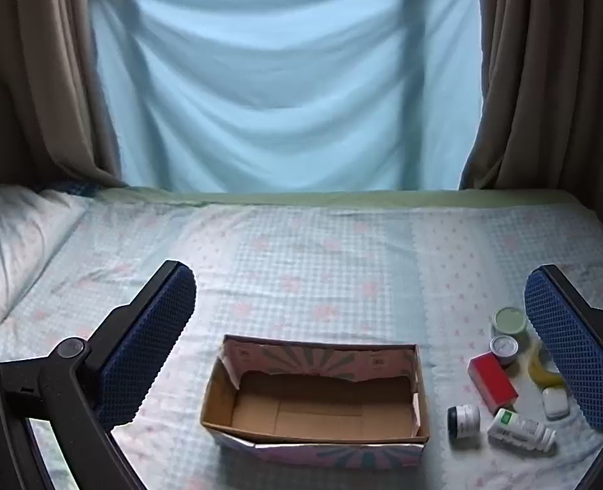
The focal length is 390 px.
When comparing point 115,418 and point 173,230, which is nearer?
point 115,418

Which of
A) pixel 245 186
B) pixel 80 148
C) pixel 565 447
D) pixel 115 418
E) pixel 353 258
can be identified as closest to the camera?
pixel 115 418

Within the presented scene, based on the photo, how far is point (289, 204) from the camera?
1.085 metres

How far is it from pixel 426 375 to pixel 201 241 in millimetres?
636

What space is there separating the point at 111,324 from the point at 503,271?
0.851 m

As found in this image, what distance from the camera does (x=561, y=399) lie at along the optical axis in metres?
0.526

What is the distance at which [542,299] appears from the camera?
100 mm

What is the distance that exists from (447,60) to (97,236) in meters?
1.162

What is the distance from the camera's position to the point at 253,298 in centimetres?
84.2

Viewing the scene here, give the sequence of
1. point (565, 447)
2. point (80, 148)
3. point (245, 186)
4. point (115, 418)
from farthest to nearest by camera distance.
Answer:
point (245, 186)
point (80, 148)
point (565, 447)
point (115, 418)

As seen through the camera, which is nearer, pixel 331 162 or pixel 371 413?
pixel 371 413

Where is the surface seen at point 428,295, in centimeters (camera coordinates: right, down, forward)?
(25.5, 11.2, 78.1)

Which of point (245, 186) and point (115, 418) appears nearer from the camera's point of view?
point (115, 418)

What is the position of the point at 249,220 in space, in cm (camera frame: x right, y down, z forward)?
(-13.9, -6.2, 104.6)

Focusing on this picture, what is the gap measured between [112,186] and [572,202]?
1481 mm

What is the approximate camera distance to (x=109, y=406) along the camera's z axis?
7.9 cm

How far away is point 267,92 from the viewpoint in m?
1.161

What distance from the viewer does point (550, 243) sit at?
817mm

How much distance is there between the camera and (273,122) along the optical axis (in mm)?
1219

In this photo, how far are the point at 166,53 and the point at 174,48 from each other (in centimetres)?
3.9

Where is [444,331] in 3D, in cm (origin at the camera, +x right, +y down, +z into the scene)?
(26.4, 17.6, 70.9)

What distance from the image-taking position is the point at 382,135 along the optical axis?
1.197m

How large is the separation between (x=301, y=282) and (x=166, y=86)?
0.832m
